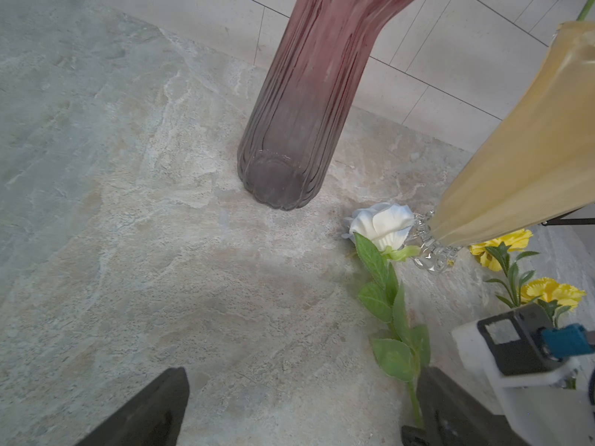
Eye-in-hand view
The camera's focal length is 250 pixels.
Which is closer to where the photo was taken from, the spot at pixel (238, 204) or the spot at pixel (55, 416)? Pretty sure it's the spot at pixel (55, 416).
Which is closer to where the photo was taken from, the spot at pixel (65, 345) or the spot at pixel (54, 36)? Pretty sure it's the spot at pixel (65, 345).
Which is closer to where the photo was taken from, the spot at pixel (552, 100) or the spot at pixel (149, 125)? Pretty sure it's the spot at pixel (552, 100).
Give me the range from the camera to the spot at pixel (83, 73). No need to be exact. It's 293 mm away.
